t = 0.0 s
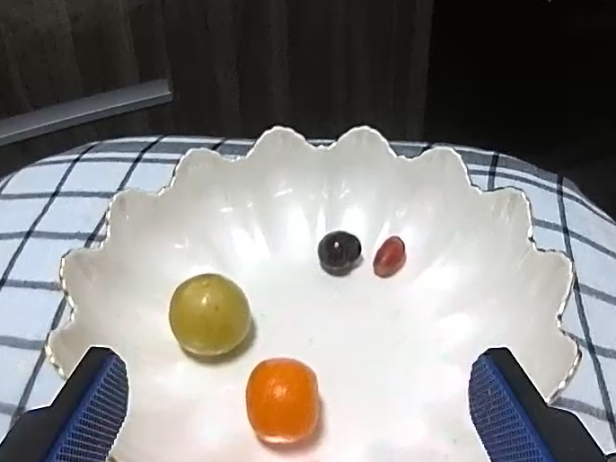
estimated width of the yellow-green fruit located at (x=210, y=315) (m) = 0.05
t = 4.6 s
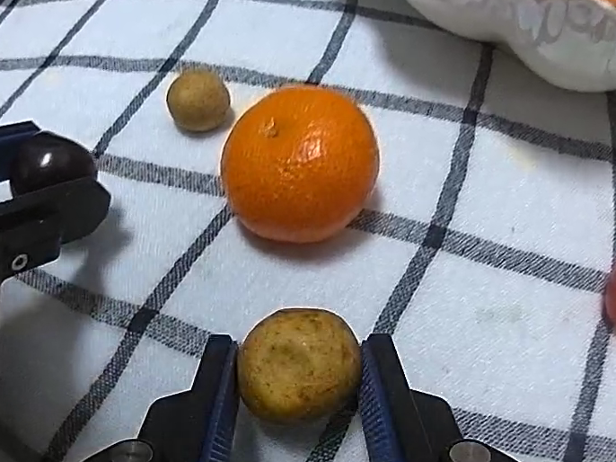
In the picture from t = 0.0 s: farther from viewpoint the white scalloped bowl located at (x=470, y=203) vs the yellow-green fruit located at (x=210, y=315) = white scalloped bowl
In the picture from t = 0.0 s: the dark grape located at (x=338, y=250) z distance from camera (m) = 0.37
